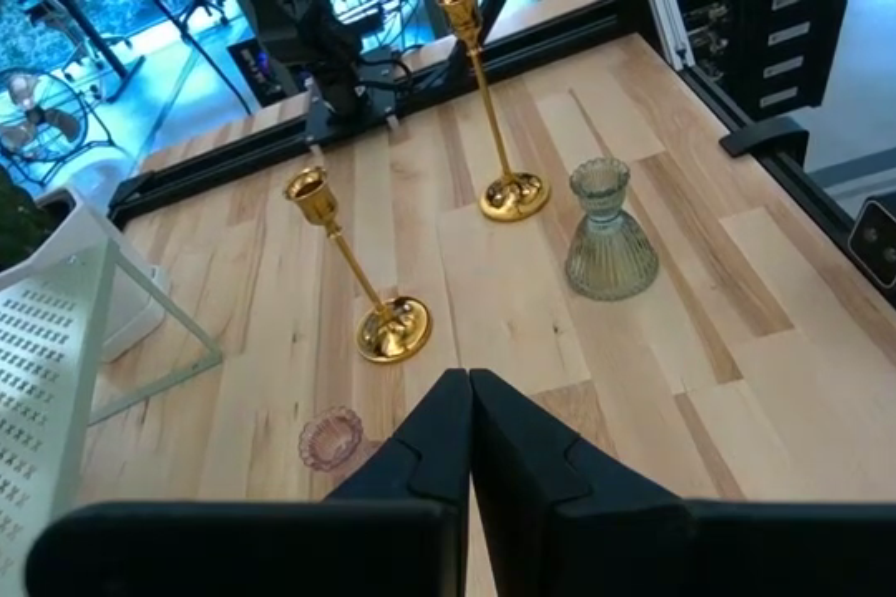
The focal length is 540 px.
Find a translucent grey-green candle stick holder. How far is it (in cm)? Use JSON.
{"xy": [611, 262], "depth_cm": 41.1}
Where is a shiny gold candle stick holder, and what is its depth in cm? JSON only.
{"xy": [394, 330], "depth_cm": 46.0}
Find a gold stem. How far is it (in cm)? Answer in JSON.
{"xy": [475, 50], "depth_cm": 42.3}
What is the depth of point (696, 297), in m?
0.397
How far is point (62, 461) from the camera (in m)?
0.278
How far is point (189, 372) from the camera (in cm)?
53.1
